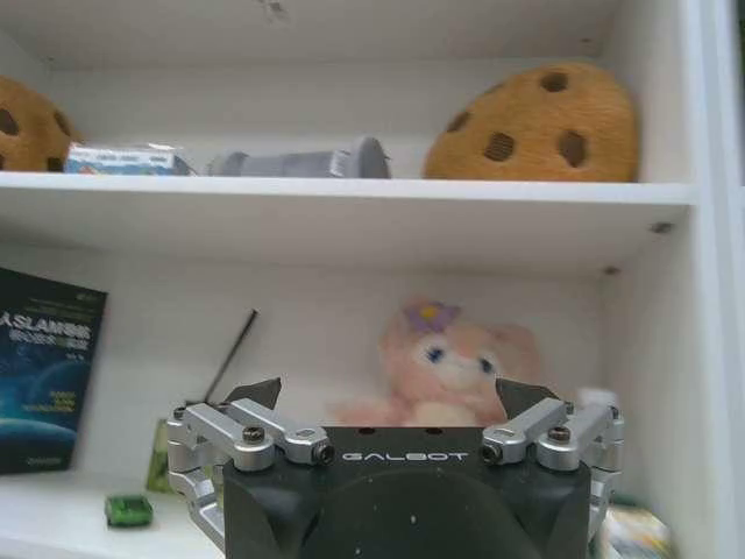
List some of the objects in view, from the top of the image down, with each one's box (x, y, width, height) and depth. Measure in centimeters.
1. brown cookie plush pillow: [424, 63, 215, 119]; 6.4 cm
2. dark blue book: [0, 268, 107, 205]; 9.5 cm

